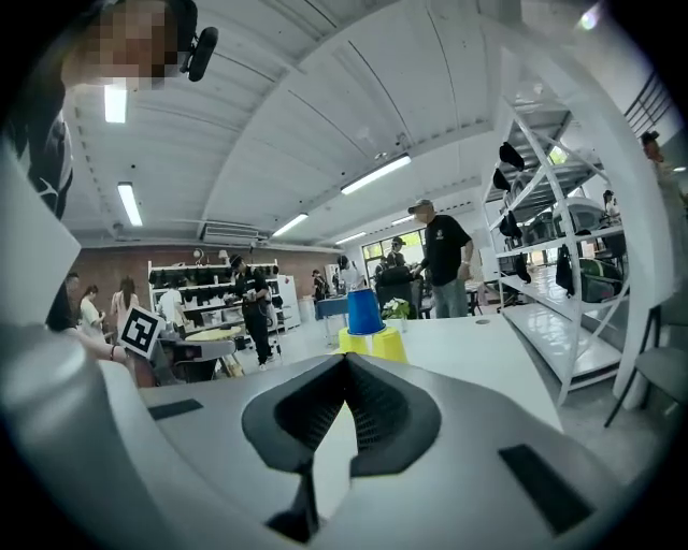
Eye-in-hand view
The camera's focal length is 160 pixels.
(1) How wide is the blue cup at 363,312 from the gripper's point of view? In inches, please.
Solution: Approx. 2.1 inches.
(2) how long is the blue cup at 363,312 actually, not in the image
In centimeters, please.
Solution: Approx. 7.8 centimeters.
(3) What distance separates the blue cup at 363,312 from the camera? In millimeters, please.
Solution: Approx. 279 millimeters.
